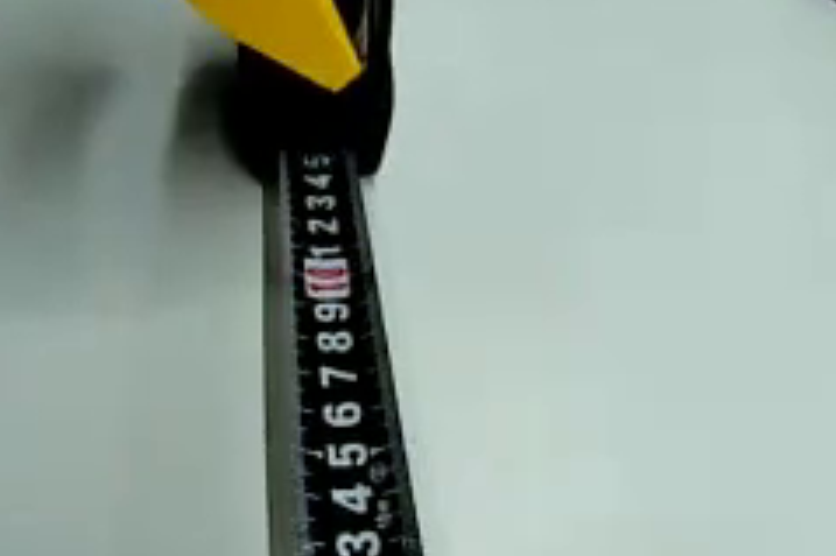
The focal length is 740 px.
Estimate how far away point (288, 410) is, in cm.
17.2
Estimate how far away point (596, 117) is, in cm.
26.4
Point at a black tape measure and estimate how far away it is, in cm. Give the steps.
Pixel: (348, 487)
Edge pixels: (278, 447), (398, 426)
Size in the image = sqrt((398 - 278)^2 + (447 - 426)^2) = 122 px
Physical size ≈ 2.6 cm
Distance = focal length * physical size / size in the image = 740 * 2.6 / 122 = 15.8 cm
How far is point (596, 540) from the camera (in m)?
0.151
